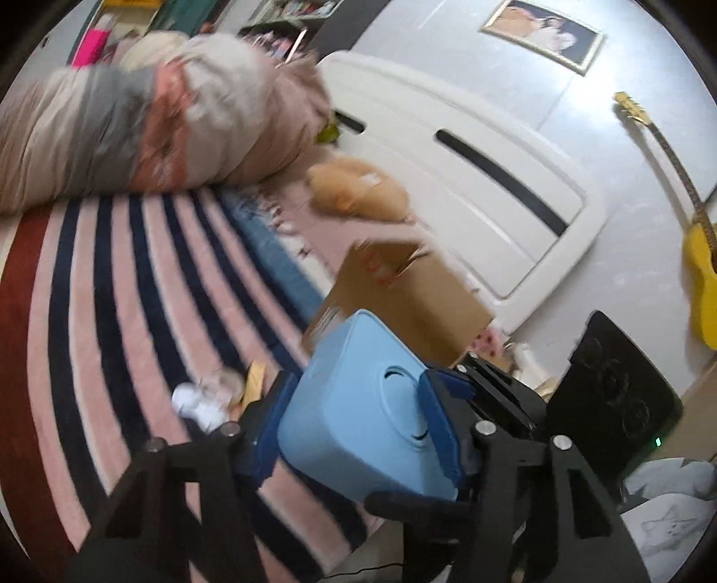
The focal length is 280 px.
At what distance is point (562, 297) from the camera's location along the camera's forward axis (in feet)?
2.391

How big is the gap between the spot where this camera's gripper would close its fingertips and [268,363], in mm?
226

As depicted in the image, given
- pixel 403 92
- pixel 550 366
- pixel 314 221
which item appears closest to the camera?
pixel 314 221

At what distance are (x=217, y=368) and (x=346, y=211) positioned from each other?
17.35 inches

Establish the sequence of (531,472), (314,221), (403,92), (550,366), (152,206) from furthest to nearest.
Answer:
(403,92)
(550,366)
(314,221)
(152,206)
(531,472)

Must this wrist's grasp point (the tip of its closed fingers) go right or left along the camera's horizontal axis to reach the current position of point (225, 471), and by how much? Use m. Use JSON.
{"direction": "left", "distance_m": 0.037}

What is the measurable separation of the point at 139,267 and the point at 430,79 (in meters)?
1.123

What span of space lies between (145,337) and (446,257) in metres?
0.668

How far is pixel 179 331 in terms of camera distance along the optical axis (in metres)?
0.279

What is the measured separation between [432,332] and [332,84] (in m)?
1.306

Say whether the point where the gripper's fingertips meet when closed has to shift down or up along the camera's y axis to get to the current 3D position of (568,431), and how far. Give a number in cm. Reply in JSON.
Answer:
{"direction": "down", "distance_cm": 3.3}

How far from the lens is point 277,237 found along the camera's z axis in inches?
21.60

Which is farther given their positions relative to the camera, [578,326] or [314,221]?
[578,326]

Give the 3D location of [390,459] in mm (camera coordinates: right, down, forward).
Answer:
(11, 54, 84)

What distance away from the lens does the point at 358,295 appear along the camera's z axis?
28.4 centimetres

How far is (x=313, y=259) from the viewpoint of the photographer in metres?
0.553

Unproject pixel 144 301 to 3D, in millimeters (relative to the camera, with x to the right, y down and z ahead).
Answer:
(-272, -3, 272)

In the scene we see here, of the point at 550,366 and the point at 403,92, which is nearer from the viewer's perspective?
the point at 550,366

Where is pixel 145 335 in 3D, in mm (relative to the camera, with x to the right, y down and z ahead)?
(-243, 36, 245)

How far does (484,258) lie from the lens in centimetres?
77.4

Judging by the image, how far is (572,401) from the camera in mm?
108

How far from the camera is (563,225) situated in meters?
0.625

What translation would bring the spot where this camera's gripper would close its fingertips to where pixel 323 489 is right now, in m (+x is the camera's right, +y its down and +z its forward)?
(-0.036, 0.158, 0.106)

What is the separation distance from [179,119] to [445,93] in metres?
0.890

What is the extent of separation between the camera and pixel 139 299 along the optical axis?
10.59 inches

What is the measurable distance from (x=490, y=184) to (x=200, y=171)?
0.801m

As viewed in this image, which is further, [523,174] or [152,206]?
[523,174]
